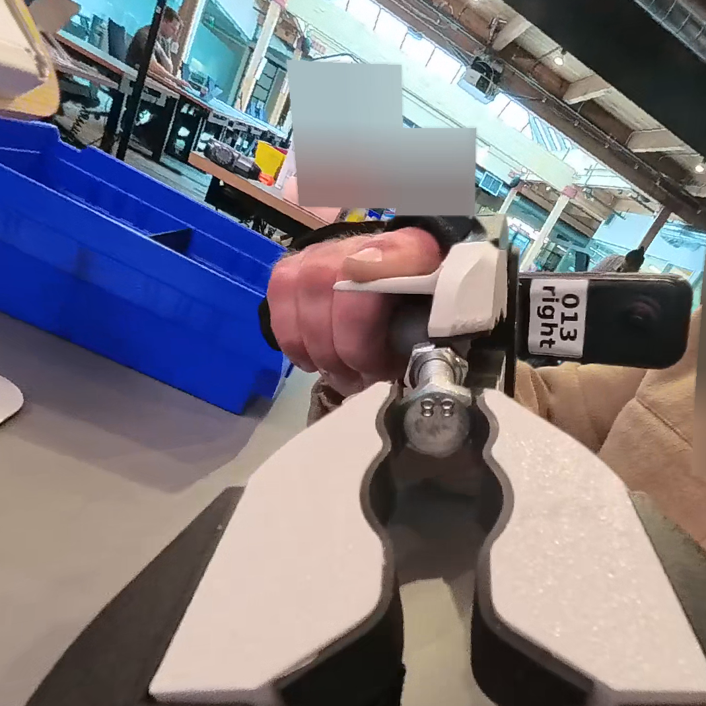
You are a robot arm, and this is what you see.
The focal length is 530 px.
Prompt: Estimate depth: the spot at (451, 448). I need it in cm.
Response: I'd estimate 12.1 centimetres.

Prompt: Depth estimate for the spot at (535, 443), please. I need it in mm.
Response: About 98 millimetres.

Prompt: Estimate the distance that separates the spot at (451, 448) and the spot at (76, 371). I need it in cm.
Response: I'd say 35.8 centimetres.

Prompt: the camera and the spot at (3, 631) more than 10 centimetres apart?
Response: yes

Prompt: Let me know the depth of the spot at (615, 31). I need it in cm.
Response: 388.9 centimetres, roughly.

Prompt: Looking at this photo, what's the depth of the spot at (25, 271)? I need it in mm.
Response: The camera is 425 millimetres from the spot at (25, 271).

